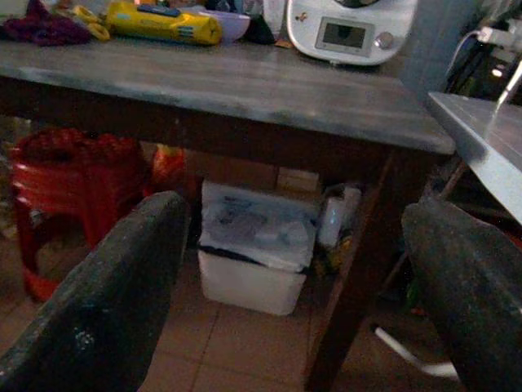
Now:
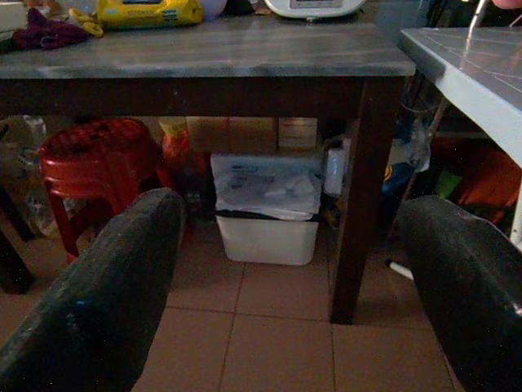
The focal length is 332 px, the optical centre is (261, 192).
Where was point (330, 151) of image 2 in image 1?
[331, 199]
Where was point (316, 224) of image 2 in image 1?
[305, 276]
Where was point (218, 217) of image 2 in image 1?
[200, 252]
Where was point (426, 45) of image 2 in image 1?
[461, 118]
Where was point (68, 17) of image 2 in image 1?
[75, 13]
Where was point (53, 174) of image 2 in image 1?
[23, 180]
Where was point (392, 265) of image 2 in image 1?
[378, 330]
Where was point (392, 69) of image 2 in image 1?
[426, 142]
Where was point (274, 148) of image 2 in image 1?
[271, 184]
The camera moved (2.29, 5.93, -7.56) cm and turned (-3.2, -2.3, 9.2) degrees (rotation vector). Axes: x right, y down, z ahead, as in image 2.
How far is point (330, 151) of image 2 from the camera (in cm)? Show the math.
Match in image 1: (331, 199)
Lens distortion: small
Without the rotation = (331, 199) rotated by (3.2, 2.3, -9.2) degrees = (344, 168)
Shift in y = 168 - 151 = 17 px
Pixels from centre = 168 - 192 = -24 px
Depth = (focal length × move down - pixels from centre × move ahead) / shift = (332 × 5.93 - (-24) × (-7.56)) / 17 = (1968.76 - 181.44) / 17 = 1787.32 / 17 = 105.1 cm
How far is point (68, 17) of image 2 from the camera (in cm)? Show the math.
Match in image 1: (75, 13)
Lens distortion: small
Without the rotation = (75, 13) rotated by (3.2, 2.3, -9.2) degrees = (59, 25)
Shift in x = 59 - 68 = -9 px, too small to triangulate
Depth ≈ 76.2 cm
